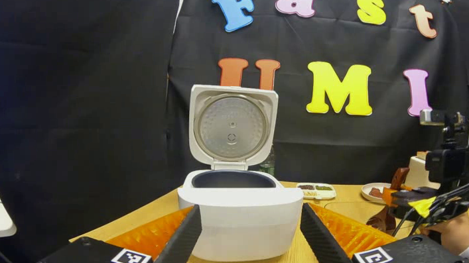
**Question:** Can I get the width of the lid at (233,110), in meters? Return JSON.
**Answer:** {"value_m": 0.220}

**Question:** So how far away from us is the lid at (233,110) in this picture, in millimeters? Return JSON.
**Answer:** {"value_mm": 531}

